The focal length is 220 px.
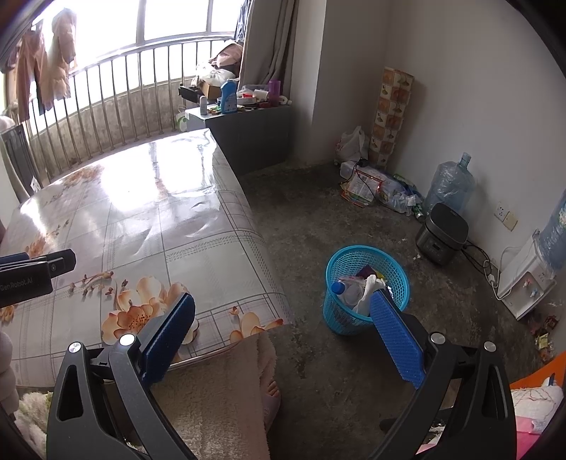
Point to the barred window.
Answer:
(141, 32)

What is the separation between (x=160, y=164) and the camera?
0.42m

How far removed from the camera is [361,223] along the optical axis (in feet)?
3.51

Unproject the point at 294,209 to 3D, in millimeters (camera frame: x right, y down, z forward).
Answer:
(63, -126, 1112)

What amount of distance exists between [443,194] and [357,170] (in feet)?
1.81

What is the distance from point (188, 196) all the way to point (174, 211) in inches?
1.67

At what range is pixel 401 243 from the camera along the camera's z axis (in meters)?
0.98

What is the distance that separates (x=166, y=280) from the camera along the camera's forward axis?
0.725 feet

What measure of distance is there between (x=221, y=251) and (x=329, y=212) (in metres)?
0.92

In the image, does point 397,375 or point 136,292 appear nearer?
point 136,292

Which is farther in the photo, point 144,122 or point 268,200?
point 144,122

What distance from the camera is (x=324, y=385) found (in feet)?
1.75

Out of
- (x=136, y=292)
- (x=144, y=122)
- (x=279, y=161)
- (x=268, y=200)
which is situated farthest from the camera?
(x=144, y=122)

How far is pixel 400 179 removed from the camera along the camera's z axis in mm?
1377

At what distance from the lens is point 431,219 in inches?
32.50

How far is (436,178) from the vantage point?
1.02 m

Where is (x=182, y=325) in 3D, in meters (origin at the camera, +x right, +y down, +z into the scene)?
(-0.046, 0.042, 0.087)

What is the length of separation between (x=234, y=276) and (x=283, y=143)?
132.7 centimetres
